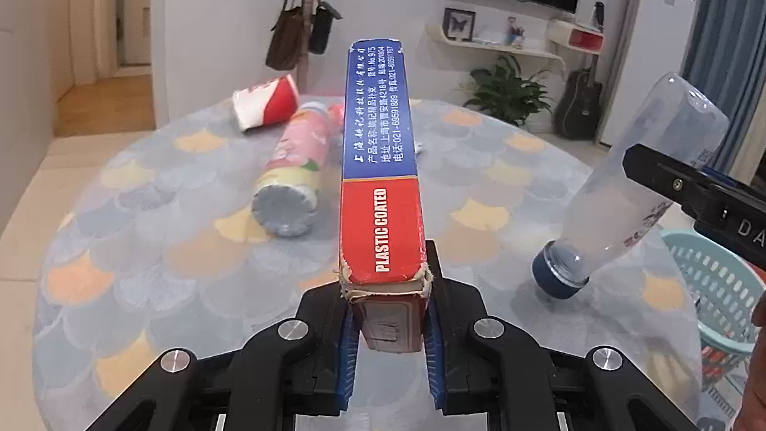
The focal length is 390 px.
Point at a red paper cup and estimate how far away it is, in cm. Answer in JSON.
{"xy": [272, 103], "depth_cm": 41.6}
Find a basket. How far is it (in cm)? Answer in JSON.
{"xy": [712, 284], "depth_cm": 47.6}
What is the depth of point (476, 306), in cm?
8.6
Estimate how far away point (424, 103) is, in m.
0.554
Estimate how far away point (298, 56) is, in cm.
154.1
